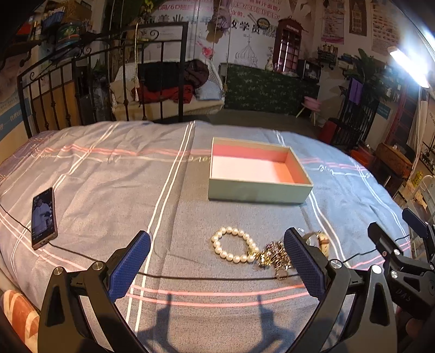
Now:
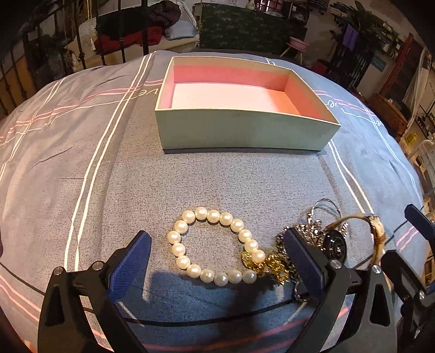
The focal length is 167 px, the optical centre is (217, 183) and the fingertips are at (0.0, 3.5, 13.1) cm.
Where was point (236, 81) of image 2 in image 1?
[253, 156]
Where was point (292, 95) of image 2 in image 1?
[289, 166]
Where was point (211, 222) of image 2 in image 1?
[233, 234]
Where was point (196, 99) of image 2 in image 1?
[227, 169]
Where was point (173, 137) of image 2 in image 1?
[216, 192]
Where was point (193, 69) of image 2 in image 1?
[226, 147]
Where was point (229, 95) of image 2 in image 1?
[248, 168]
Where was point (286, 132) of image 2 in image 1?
[279, 193]
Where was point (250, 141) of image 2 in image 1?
[257, 198]
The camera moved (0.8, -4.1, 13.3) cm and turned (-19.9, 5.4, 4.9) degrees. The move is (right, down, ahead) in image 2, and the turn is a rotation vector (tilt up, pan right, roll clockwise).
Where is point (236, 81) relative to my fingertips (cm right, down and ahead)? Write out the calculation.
In image 1: (253, 156)
Lens distortion: too large to triangulate
Depth by eye ≈ 23.9 cm
Right of the camera ≈ 3.2 cm
Down from the camera ≈ -17.0 cm
Offset = (right, down, depth) - fingertips = (3.2, -17.0, 23.9) - (0.0, 3.5, 13.1) = (3.2, -20.5, 10.8) cm
Would the fingertips close on that exact spot? no
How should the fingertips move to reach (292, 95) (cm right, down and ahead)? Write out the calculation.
In image 1: (289, 166)
Lens distortion: too large to triangulate
Depth by eye ≈ 23.4 cm
Right of the camera ≈ 12.8 cm
Down from the camera ≈ -14.8 cm
Offset = (right, down, depth) - fingertips = (12.8, -14.8, 23.4) - (0.0, 3.5, 13.1) = (12.8, -18.3, 10.3) cm
Would the fingertips close on that exact spot? no
